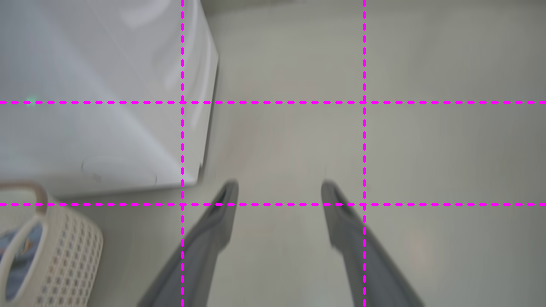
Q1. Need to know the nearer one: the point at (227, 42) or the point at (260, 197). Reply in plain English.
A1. the point at (260, 197)

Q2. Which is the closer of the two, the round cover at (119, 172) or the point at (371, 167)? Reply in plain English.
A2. the round cover at (119, 172)

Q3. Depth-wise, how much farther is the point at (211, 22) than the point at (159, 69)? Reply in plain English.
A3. The point at (211, 22) sits 48.8 centimeters further back.

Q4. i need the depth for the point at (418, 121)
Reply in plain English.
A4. It's roughly 43.1 centimeters from the lens.

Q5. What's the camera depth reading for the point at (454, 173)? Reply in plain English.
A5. Maybe 36.1 centimeters.

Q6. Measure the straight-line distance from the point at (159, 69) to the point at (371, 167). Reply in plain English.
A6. About 37.1 centimeters, straight-line.

